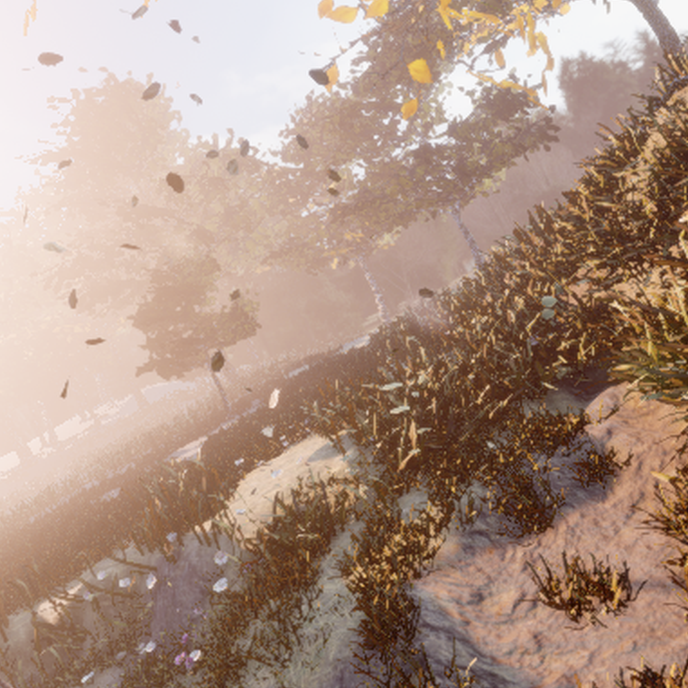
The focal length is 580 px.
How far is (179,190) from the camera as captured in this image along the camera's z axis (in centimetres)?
837

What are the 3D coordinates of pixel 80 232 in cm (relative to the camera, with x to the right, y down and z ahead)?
(-2279, -974, 4682)

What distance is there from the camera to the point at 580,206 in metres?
15.3

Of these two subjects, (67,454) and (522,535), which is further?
(67,454)

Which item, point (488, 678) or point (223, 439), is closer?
point (488, 678)

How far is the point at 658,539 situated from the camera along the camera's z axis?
7.75 meters

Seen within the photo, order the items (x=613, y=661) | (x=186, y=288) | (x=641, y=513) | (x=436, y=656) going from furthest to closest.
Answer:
(x=186, y=288), (x=641, y=513), (x=436, y=656), (x=613, y=661)

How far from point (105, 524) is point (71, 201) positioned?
115 ft

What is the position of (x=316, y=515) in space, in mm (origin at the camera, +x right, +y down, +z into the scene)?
(-610, 3277, 11887)

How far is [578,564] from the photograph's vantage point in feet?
26.4

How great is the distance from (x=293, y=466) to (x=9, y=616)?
24.3ft

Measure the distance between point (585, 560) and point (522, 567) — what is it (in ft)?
2.81

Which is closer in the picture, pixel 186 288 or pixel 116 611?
pixel 116 611

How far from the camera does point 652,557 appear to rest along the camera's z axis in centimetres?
749

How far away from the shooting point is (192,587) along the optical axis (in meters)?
10.8

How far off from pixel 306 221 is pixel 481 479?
45.5m

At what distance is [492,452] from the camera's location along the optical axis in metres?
10.6

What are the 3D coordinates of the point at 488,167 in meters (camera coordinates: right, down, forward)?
(9.21, -11.69, 37.49)

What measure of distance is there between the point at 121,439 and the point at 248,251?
19920 mm

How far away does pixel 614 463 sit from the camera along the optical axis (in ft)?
30.5

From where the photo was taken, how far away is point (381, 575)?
8608 millimetres

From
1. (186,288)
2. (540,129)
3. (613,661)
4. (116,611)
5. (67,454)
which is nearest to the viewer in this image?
(613,661)

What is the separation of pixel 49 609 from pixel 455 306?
14.4 meters
